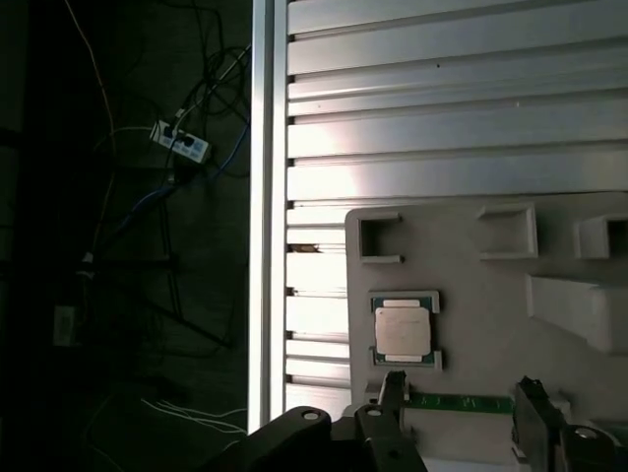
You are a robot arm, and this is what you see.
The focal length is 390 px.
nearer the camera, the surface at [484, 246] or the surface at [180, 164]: The surface at [484, 246].
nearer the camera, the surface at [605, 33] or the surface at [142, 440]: The surface at [605, 33].
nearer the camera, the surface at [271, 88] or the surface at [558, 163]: The surface at [558, 163].
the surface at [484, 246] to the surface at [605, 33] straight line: 177 mm.
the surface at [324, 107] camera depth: 348 mm.
